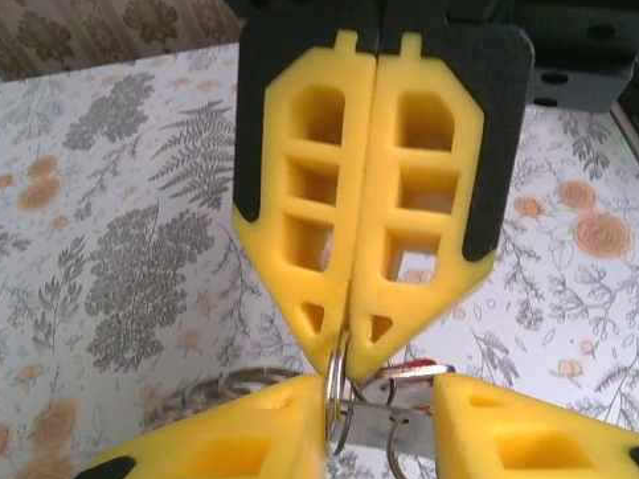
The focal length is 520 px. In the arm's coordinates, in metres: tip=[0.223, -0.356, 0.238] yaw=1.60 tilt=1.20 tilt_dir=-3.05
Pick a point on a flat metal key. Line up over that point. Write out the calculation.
Flat metal key: at (372, 432)
Where the gripper would land: (394, 431)
Offset right in the image: about -0.005 m
Offset up in the image: about 0.001 m
Image right, in the arm's axes = (cos(yaw), sin(yaw)) = (cos(1.60), sin(1.60)) = (-0.029, 1.000)
Image up, in the arm's axes = (-sin(yaw), cos(yaw)) = (-1.000, -0.029)
Move = offset right * image right + offset up * image up = -0.005 * (-0.029, 1.000) + 0.001 * (-1.000, -0.029) = (-0.001, -0.005) m
Goal = tip + move = (0.223, -0.356) + (-0.001, -0.005) = (0.222, -0.361) m
Distance to move = sqrt((-0.001)^2 + (-0.005)^2) = 0.005 m
Lined up already (within 0.02 m)? 0.005 < 0.02, so yes
